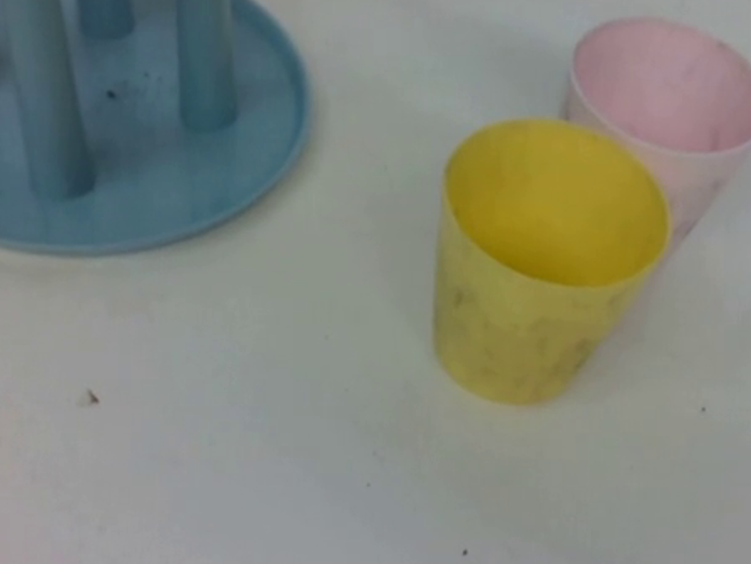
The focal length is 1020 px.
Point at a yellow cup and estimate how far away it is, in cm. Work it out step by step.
Position in the image: (548, 258)
Edges: (536, 403), (565, 121)
Apparent size = √((565 - 536)² + (403 - 121)²) = 283 px
Actual size ≈ 10.2 cm
Distance = focal length · actual size / apparent size = 1020 · 10.2 / 283 = 36.8 cm
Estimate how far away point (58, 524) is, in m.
0.33
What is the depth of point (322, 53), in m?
0.49
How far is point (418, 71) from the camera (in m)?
0.49
